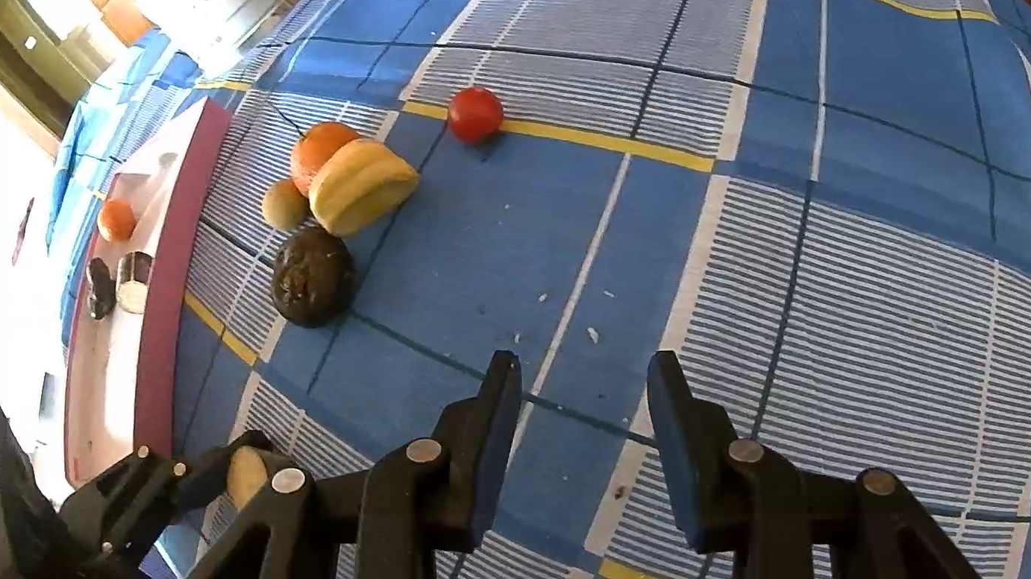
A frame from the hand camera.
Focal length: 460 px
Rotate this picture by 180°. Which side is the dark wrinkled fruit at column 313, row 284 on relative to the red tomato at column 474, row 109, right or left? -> Right
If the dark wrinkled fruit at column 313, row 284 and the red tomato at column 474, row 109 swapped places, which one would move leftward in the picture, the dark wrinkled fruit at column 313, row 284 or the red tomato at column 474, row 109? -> The red tomato
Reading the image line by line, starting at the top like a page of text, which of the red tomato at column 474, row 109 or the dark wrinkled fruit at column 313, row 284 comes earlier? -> The red tomato
